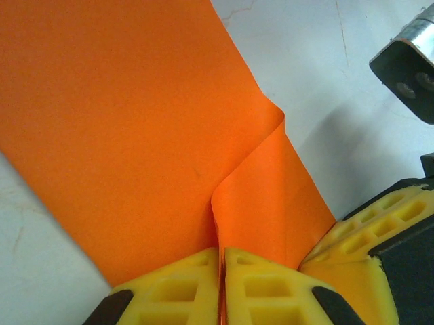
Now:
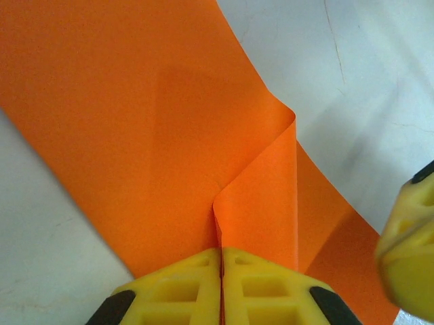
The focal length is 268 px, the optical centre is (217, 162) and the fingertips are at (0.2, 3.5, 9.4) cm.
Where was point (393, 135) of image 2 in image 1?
[393, 125]
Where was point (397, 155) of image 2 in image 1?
[395, 145]
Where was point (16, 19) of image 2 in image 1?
out of view
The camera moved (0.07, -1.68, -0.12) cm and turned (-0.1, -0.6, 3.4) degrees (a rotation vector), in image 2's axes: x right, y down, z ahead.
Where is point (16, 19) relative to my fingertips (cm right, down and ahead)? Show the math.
In image 1: out of view, so can't triangulate
Estimated depth: about 7.9 cm
Right of the camera = (x - centre x) * depth / focal length = (16 - 217) * 7.9 / 268 = -5.9 cm
Down from the camera = (y - centre y) * depth / focal length = (19 - 162) * 7.9 / 268 = -4.2 cm
Offset = (right, down, depth) - fingertips = (-5.9, -4.2, 7.9) - (0.2, 3.5, 9.4) = (-6.1, -7.7, -1.5) cm
Between the fingers? no
